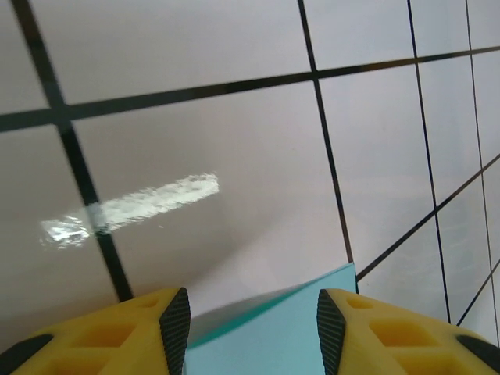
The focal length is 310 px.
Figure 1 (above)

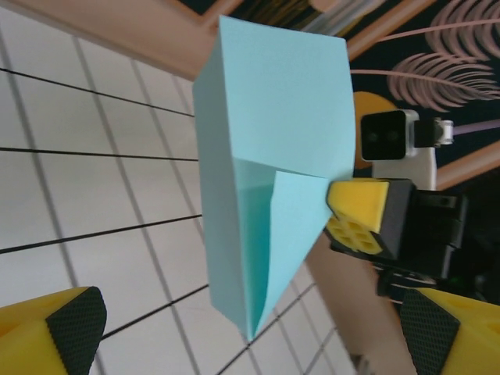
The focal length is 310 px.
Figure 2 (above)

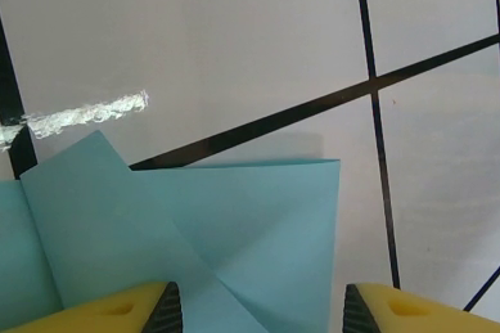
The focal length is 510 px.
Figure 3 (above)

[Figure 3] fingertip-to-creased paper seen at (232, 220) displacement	Left 0.7 cm; up 0.3 cm; forward 2.1 cm.
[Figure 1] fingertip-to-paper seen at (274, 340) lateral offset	Right 0.8 cm.
